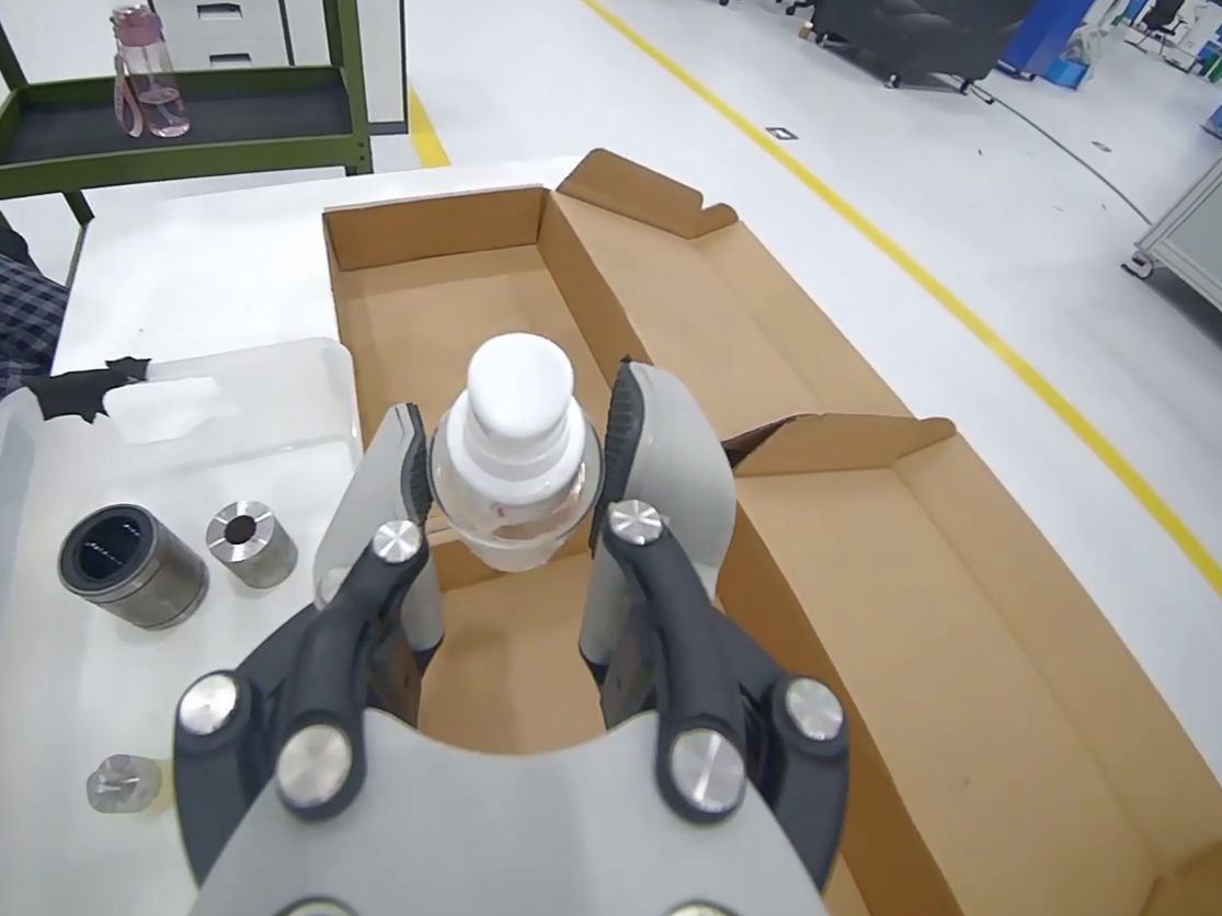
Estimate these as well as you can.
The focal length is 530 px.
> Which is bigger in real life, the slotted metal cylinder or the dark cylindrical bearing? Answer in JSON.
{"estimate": "dark cylindrical bearing"}
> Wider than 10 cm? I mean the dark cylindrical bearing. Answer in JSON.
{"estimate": false}
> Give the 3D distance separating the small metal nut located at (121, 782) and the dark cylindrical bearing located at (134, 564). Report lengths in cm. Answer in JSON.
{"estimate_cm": 10.3}
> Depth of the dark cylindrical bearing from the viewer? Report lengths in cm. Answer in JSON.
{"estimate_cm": 26.9}
